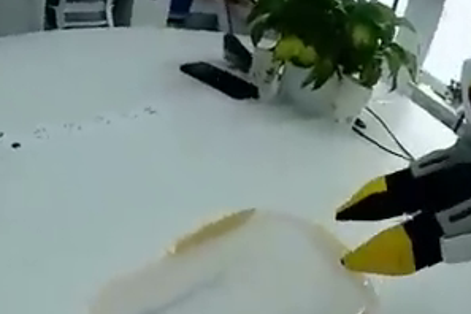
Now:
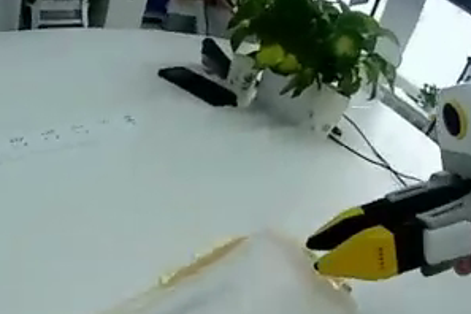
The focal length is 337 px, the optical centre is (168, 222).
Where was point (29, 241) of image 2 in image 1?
[49, 225]
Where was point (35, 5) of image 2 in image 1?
[59, 7]
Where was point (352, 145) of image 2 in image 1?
[377, 138]
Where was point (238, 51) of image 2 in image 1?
[259, 46]
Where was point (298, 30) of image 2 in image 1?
[317, 23]
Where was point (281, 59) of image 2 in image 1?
[299, 51]
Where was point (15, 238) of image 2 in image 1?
[35, 222]
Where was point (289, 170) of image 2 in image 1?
[310, 160]
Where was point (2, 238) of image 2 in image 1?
[23, 222]
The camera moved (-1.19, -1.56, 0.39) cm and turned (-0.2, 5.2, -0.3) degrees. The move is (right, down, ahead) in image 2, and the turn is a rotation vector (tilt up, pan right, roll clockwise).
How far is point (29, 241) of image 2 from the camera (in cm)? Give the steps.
Same point in image 1: (49, 225)
Lens distortion: too large to triangulate
Depth by eye: about 26.7 cm
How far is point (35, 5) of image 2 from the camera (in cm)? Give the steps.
Same point in image 1: (59, 7)
Lens distortion: too large to triangulate
Depth by eye: about 218.6 cm
